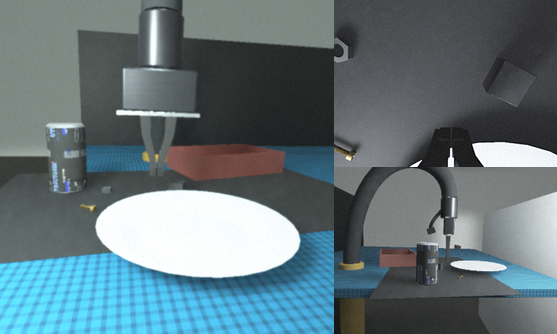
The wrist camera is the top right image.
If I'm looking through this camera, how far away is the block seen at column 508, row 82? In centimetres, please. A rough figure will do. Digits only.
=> 12
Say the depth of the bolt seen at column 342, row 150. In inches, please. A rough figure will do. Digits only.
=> 7
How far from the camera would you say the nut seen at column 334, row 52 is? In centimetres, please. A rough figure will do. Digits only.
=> 15
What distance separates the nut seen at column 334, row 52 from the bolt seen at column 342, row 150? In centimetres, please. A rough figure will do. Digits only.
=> 9
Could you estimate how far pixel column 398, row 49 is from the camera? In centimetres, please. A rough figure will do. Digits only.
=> 15
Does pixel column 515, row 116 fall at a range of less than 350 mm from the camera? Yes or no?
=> Yes
